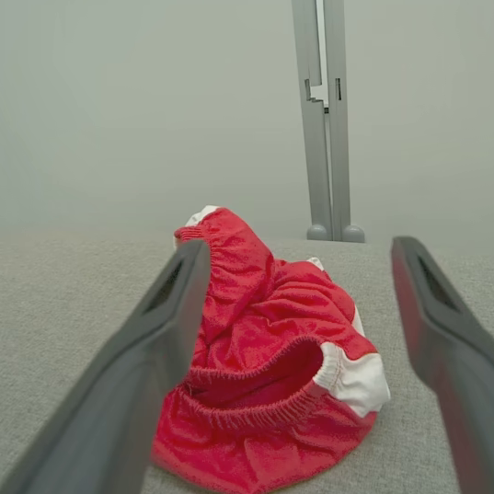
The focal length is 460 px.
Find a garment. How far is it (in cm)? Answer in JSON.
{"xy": [269, 412], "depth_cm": 23.3}
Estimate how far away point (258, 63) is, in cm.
76.3
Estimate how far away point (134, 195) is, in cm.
95.3
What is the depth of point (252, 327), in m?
0.271
